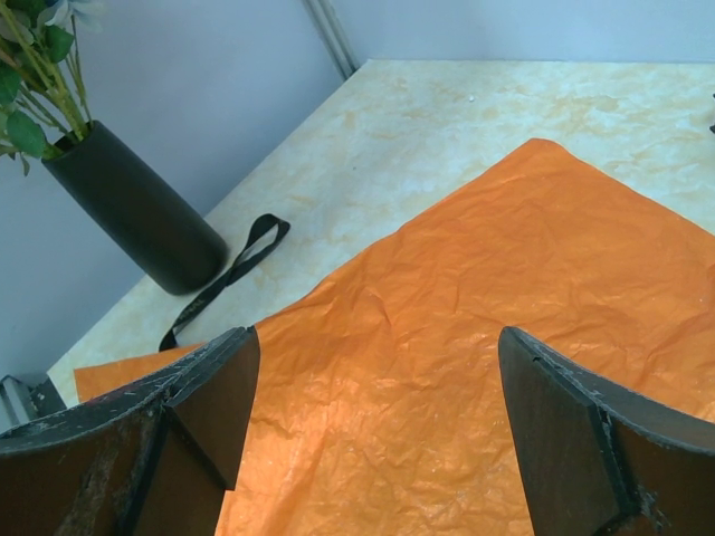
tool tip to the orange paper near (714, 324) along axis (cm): 10.3
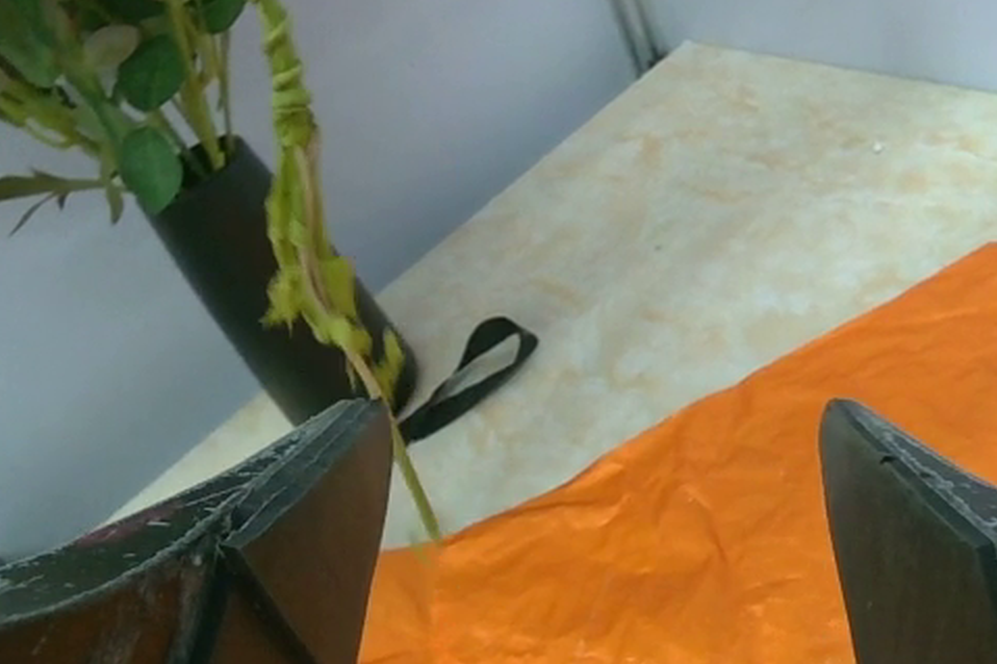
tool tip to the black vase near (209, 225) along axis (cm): 28.7
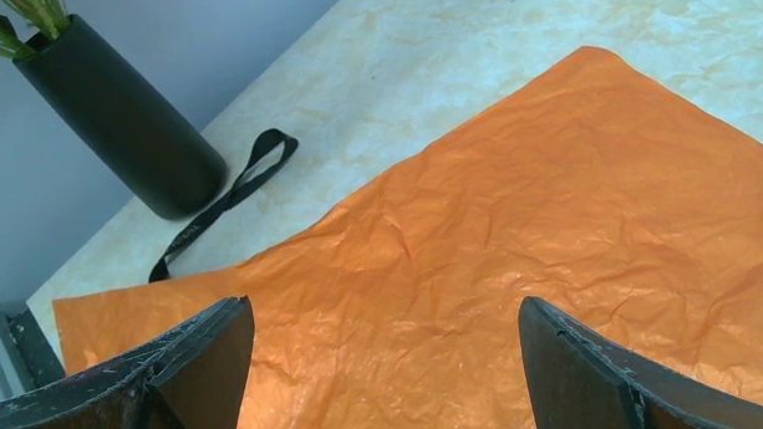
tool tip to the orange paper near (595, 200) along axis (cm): 20.2
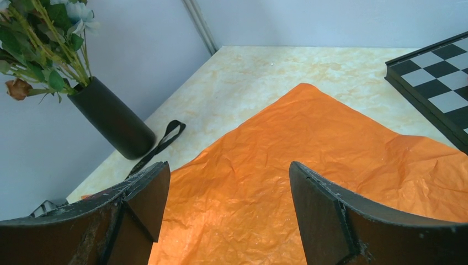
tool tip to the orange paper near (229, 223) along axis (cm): 6.3
